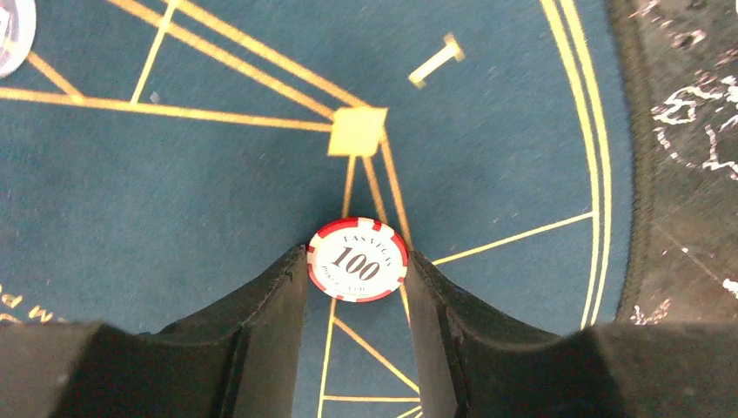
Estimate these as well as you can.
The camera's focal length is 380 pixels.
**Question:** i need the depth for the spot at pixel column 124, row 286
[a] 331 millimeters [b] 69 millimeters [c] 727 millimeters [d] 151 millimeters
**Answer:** d

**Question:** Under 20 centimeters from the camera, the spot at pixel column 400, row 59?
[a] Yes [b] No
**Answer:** a

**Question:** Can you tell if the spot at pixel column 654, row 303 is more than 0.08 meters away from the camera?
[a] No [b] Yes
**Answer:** b

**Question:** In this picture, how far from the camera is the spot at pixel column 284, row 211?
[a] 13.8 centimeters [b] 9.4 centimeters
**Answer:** a

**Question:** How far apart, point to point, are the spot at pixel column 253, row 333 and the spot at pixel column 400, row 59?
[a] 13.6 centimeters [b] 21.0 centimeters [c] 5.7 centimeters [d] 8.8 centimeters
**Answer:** d

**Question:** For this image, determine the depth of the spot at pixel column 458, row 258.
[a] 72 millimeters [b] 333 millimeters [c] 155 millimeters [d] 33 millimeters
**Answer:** c

